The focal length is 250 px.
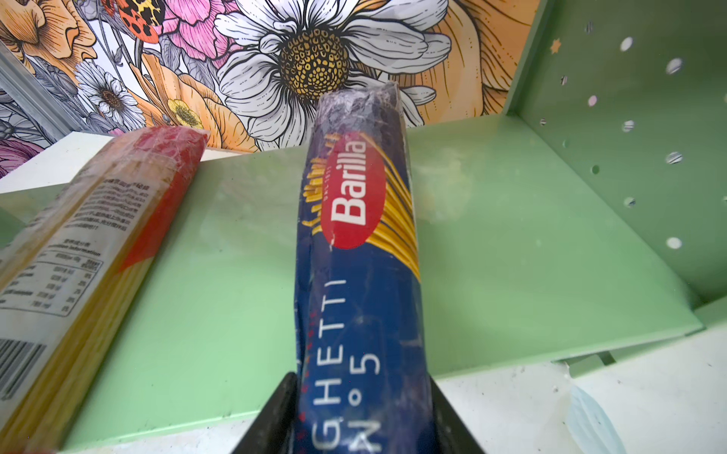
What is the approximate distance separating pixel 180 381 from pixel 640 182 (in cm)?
27.3

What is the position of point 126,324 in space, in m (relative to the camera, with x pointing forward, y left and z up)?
(0.145, 0.131, -0.045)

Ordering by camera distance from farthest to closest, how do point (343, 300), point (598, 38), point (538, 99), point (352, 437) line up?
point (538, 99) > point (598, 38) > point (343, 300) > point (352, 437)

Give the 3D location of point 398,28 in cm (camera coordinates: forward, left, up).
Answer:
(28.0, -4.6, 21.8)

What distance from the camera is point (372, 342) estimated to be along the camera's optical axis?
7.4cm

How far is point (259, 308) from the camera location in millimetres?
145

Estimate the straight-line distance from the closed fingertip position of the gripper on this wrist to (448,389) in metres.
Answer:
0.172

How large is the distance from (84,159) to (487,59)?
69.6 cm

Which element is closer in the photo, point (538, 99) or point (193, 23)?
point (538, 99)

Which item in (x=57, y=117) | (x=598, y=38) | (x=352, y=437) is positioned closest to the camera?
(x=352, y=437)

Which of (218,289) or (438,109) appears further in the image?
(438,109)

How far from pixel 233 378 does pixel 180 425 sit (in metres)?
0.027

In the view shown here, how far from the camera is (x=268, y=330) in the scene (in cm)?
13.8

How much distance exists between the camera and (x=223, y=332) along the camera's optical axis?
13.9cm

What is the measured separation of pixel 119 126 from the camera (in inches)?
21.57

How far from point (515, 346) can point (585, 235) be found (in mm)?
88

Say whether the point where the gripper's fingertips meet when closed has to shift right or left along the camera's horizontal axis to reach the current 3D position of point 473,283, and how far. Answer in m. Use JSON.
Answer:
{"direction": "right", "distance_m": 0.067}

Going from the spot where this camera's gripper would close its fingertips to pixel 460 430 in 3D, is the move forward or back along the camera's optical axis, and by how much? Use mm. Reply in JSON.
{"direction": "back", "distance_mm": 30}

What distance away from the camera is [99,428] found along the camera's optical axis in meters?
0.118

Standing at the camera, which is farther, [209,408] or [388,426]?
[209,408]

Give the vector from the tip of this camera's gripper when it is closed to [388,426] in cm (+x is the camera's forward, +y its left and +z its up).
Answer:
(-3.2, -0.9, 0.8)

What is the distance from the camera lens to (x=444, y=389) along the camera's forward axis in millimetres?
226

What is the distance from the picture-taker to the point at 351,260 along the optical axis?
9.1 cm

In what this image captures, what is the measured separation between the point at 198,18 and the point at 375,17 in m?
0.238

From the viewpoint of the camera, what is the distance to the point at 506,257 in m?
0.152

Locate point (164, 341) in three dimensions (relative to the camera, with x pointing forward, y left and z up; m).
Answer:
(0.138, 0.104, -0.051)

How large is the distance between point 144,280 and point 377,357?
0.167 m
